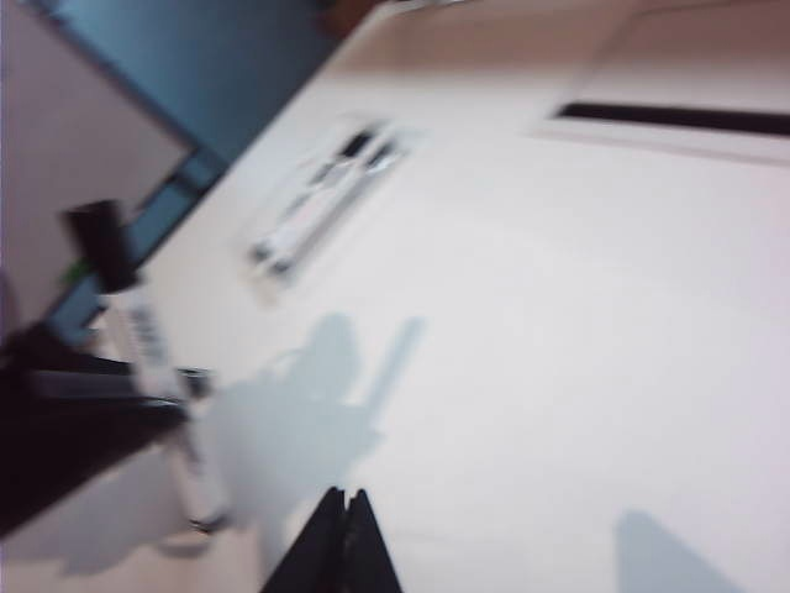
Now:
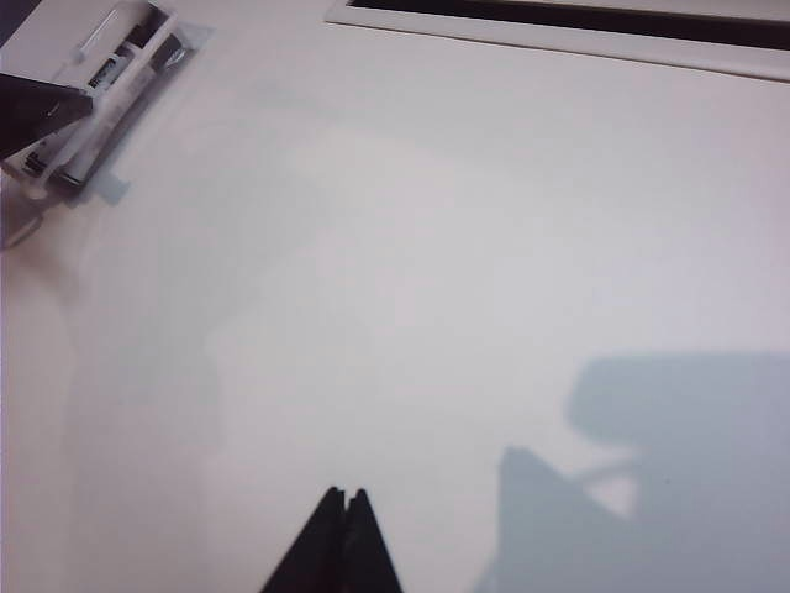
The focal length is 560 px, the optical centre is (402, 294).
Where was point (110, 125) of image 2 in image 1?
[320, 218]
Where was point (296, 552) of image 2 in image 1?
on the gripper
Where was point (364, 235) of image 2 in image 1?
[557, 354]
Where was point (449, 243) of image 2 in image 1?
[659, 378]
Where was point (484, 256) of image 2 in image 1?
[703, 400]
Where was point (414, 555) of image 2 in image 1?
out of view
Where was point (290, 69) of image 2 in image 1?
[490, 176]
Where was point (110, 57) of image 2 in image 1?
[328, 163]
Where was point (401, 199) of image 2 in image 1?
[602, 319]
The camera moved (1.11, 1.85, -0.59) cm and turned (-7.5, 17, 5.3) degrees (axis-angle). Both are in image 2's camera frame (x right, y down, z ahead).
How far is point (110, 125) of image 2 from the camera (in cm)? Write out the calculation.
Match in image 1: (320, 218)
Lens distortion: small
Corrected for the turn = (320, 218) rotated by (7.5, -17, -5.3) degrees = (120, 147)
Shift in y = 147 - 125 = 22 px
Pixels from centre = 147 - 294 = -147 px
Depth = (focal length × move down - pixels from centre × move ahead) / shift = (560 × 1.85 - (-147) × (-0.59)) / 22 = (1036 - 86.73) / 22 = 949.27 / 22 = 43.1 cm
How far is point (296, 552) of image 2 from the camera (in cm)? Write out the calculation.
Match in image 1: it moves with the camera, so can't triangulate
Depth ≈ 8.1 cm
